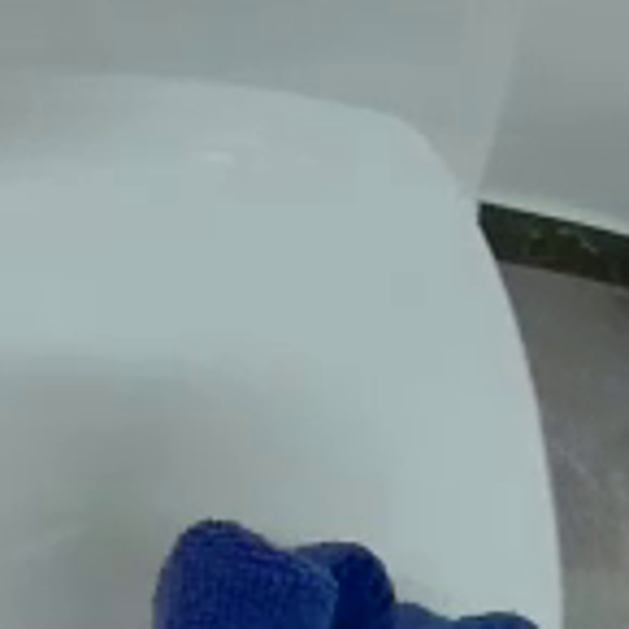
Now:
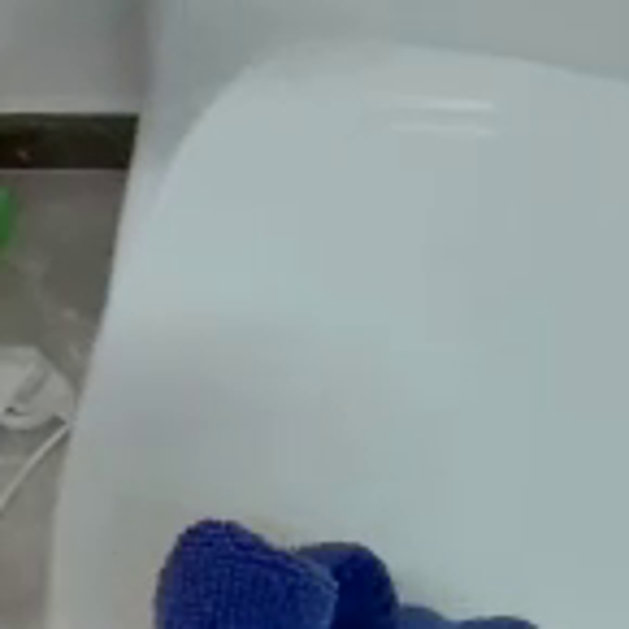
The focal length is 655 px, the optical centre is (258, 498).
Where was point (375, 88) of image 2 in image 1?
out of view
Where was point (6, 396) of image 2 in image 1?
out of view
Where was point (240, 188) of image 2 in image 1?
out of view
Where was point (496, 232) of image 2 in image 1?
out of view
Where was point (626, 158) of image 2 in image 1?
[92, 151]
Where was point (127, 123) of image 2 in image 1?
out of view
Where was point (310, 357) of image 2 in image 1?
out of view
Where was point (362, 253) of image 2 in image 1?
out of view
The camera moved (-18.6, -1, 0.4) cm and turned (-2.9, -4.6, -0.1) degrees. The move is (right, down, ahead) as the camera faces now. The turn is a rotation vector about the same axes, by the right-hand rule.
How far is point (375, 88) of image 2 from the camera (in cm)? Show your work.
Match in image 1: out of view, so can't triangulate
Estimated depth ~ 22.1 cm
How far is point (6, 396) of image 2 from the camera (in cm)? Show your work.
Match in image 1: out of view, so can't triangulate
Estimated depth ~ 68.0 cm
